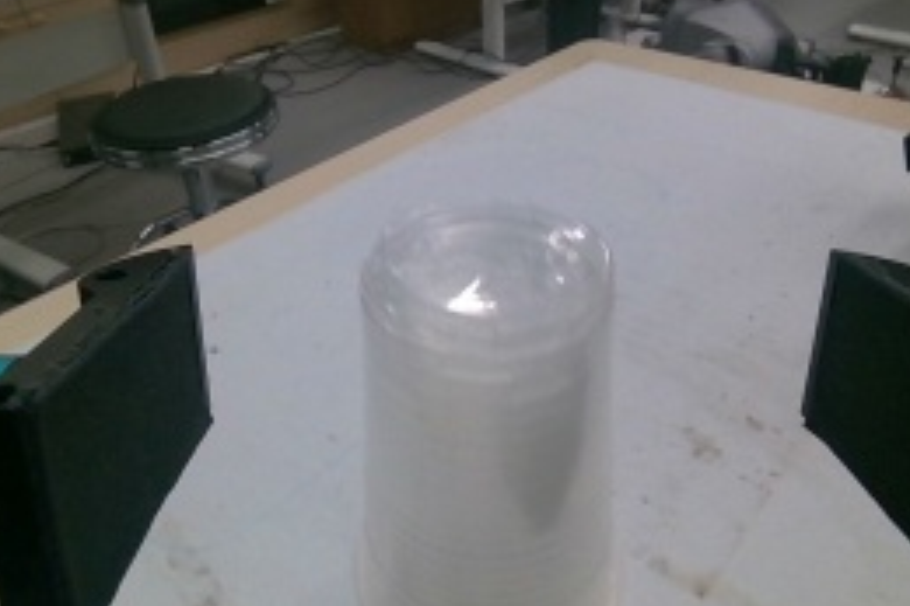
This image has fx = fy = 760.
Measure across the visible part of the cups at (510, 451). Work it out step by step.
Physical size ≈ 5.2 cm
Opposite edges: (365, 451), (607, 451)
Size in pixels = 607 − 365 = 242 px
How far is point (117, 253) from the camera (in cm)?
172.6
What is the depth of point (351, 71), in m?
2.549
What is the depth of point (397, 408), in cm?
15.1
